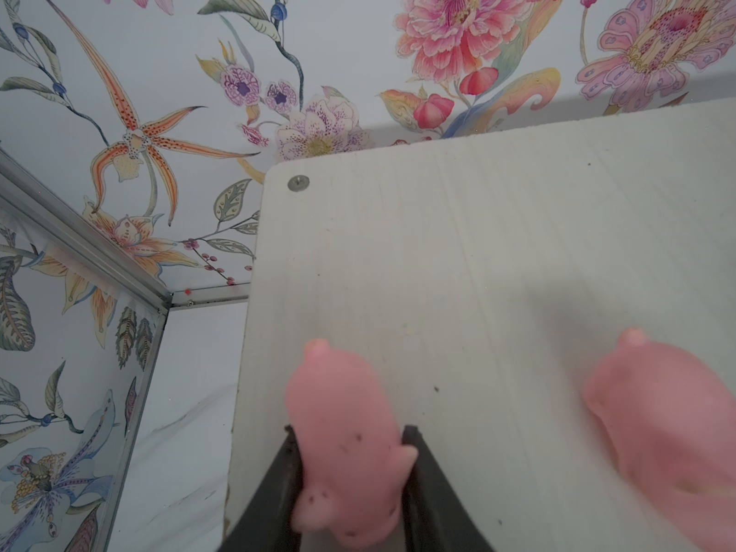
**Is the pink pig at (698, 457) to your left, gripper-wise?**
no

